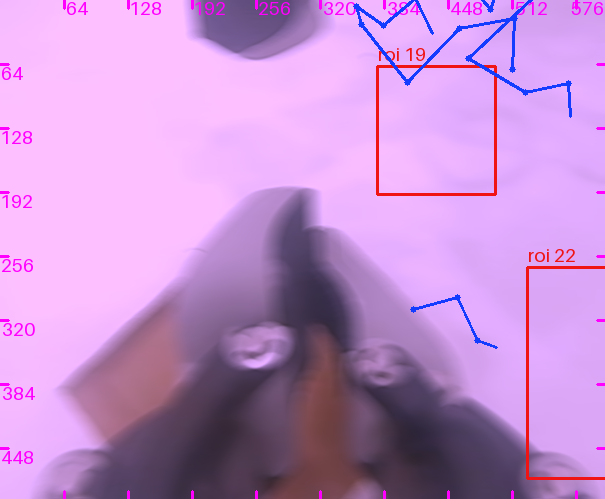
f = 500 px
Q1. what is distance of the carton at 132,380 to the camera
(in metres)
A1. 0.230 m or so.

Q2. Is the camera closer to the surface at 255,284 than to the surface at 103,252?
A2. Yes.

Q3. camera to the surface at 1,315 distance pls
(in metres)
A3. 0.248 m from the camera.

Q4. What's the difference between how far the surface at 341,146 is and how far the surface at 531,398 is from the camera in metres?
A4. 0.068 m.

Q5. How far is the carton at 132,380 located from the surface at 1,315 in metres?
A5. roughly 0.079 m

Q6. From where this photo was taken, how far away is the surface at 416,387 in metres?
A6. 0.086 m, roughly.

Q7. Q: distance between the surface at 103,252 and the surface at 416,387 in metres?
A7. Just about 0.216 m.

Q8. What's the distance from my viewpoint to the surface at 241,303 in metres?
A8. About 0.097 m from the camera.

